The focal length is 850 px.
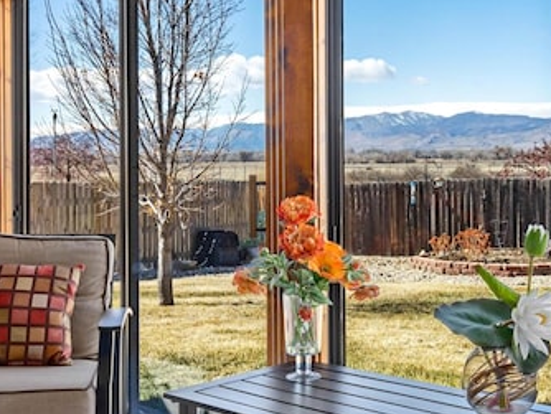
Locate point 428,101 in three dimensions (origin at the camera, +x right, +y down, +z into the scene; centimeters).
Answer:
(51, -36, 282)

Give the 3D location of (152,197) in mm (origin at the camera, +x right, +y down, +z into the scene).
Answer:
(-538, -45, 3767)

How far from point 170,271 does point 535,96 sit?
5.92ft

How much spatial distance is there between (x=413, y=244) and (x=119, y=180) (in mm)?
1566

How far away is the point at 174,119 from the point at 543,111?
169cm

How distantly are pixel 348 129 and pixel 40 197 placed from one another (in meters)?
1.93

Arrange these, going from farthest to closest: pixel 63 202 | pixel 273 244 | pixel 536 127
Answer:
pixel 63 202, pixel 273 244, pixel 536 127

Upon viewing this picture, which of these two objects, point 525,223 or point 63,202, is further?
point 63,202

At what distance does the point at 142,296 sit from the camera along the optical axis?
3836mm

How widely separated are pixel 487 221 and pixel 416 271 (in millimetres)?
316

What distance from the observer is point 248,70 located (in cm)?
341

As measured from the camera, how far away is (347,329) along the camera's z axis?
3.05 m

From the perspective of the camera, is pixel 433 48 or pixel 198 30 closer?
pixel 433 48

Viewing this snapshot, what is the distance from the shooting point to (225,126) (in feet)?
11.4

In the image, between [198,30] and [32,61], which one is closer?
[198,30]

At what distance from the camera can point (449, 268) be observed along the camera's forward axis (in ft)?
9.09

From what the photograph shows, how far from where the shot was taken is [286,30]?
307cm

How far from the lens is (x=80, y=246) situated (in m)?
3.38

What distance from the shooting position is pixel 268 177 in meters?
3.15

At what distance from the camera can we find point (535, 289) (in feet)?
8.40

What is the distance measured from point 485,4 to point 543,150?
524mm

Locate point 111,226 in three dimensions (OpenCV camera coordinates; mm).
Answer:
(-749, 89, 3940)

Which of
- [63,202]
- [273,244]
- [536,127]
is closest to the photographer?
[536,127]
